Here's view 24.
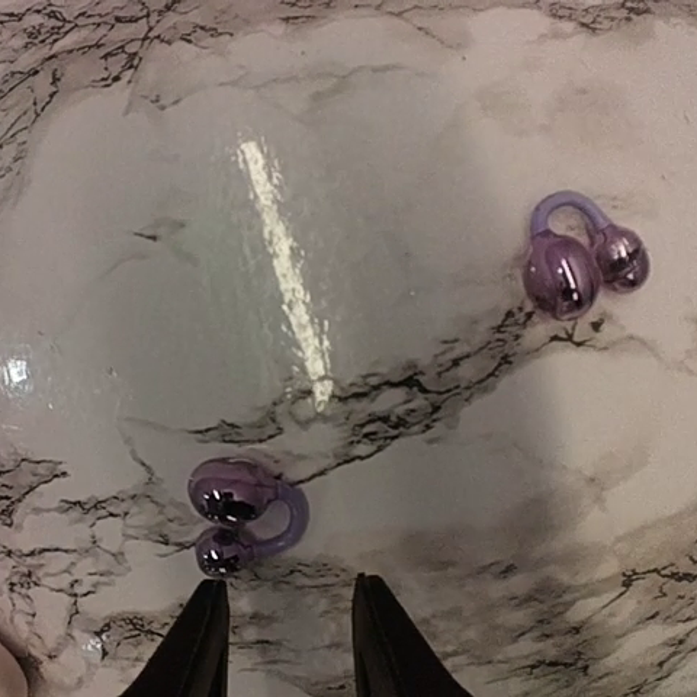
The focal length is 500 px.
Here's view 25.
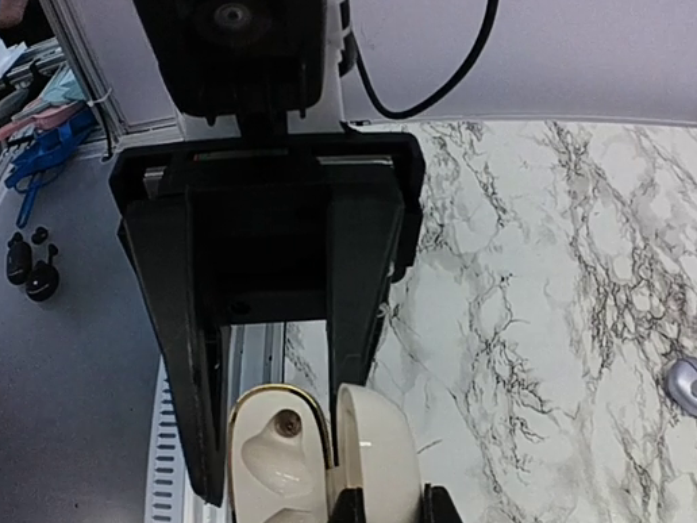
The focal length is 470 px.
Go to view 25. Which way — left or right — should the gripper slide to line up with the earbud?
Right
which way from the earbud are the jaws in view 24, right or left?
Right
